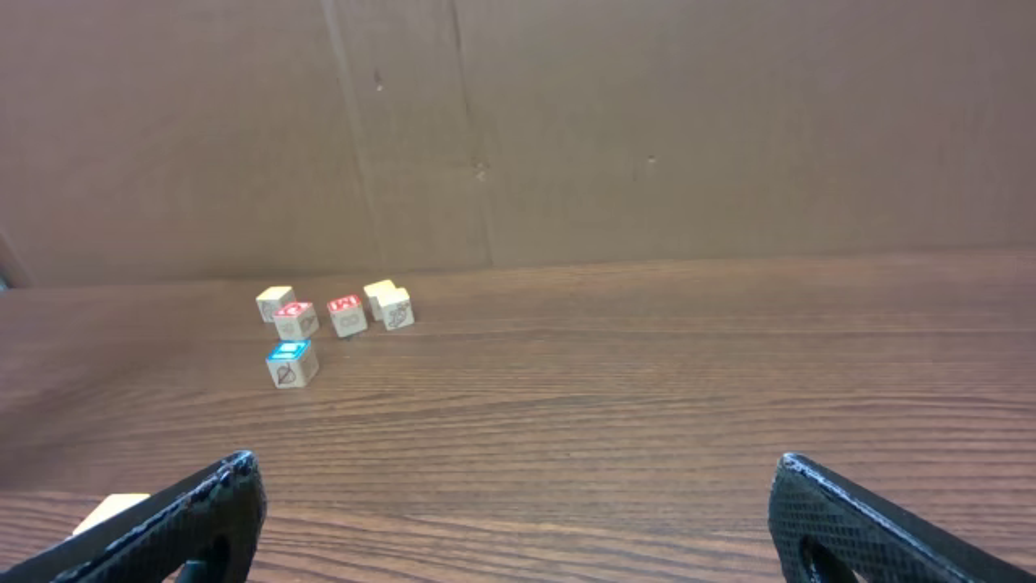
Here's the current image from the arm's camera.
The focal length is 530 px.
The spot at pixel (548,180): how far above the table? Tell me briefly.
The spot at pixel (548,180) is 104 mm above the table.

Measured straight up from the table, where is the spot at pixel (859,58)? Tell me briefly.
The spot at pixel (859,58) is 199 mm above the table.

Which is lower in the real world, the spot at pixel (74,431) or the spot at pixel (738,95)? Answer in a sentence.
Of the spot at pixel (74,431) and the spot at pixel (738,95), the spot at pixel (74,431) is lower.

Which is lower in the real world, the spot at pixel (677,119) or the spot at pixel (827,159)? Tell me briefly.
The one that's lower is the spot at pixel (827,159).

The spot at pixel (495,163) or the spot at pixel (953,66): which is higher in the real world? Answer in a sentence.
Of the spot at pixel (495,163) and the spot at pixel (953,66), the spot at pixel (953,66) is higher.

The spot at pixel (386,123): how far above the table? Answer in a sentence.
Measured up from the table, the spot at pixel (386,123) is at 184 mm.

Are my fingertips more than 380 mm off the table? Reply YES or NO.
NO

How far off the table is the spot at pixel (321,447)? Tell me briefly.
The spot at pixel (321,447) is 0 mm above the table.

